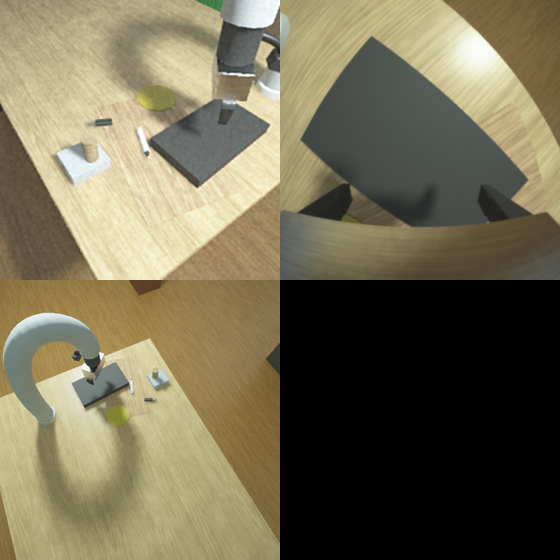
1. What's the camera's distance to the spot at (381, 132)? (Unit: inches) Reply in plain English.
Somewhere near 6.5 inches.
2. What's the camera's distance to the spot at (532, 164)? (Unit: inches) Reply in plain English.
Somewhere near 8.1 inches.
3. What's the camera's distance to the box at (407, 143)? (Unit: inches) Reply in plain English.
Somewhere near 6.6 inches.
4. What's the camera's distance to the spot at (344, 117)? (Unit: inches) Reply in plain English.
Somewhere near 6.3 inches.
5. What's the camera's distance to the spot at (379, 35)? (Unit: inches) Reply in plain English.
Somewhere near 6.7 inches.
